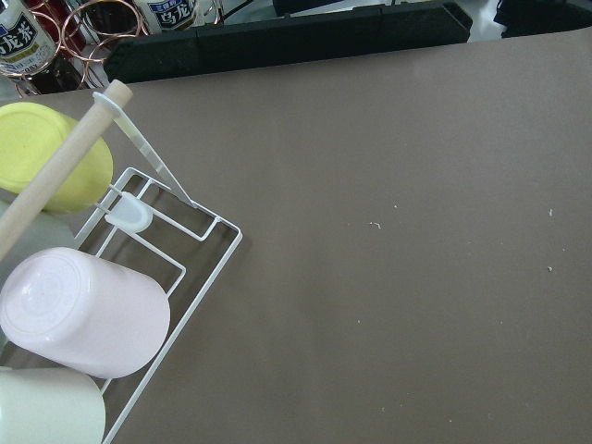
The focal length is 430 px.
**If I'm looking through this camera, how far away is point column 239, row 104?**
45.4 centimeters

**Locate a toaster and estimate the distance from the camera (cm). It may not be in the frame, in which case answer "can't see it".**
can't see it

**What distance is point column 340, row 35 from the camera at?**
44.3 centimeters

